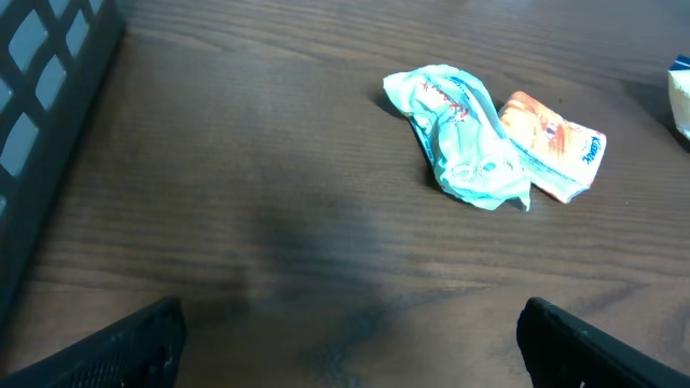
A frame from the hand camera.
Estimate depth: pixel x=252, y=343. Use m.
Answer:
0.166 m
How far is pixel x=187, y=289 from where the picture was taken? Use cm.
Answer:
17.2 cm
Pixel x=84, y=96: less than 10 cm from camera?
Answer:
No
